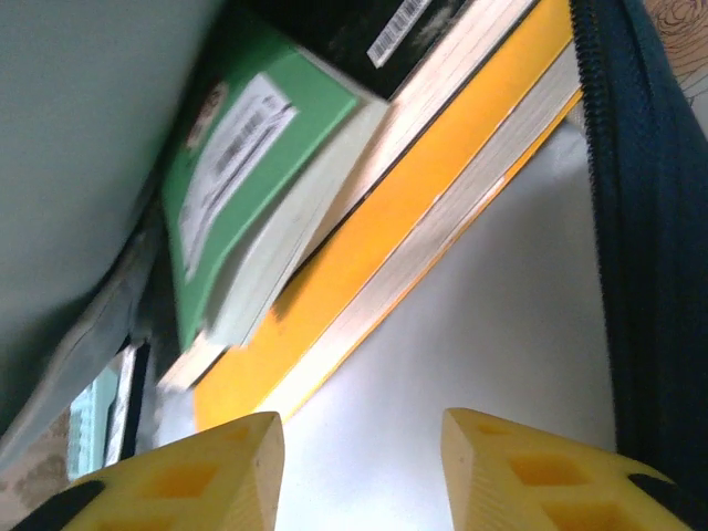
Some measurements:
Pixel (636, 375) is at a depth of 7.6 cm.
The estimated depth of the orange book at pixel (409, 221) from the camera is 12.1 cm.
Between the black book at pixel (376, 32) and pixel (658, 384), the one lying at greater depth is the black book at pixel (376, 32).
Checking pixel (178, 62) against pixel (466, 263), the farther from the camera turns out to be pixel (178, 62).
Between the green book at pixel (254, 166) and pixel (95, 132), the nearer to the camera turns out to be the green book at pixel (254, 166).
The orange book at pixel (409, 221) and the black book at pixel (376, 32) sit about 5.5 cm from each other.
In this image, the depth of pixel (611, 196) is roughly 7.8 cm.
distance from the green book at pixel (254, 166) to pixel (672, 17) is roughly 12.9 cm
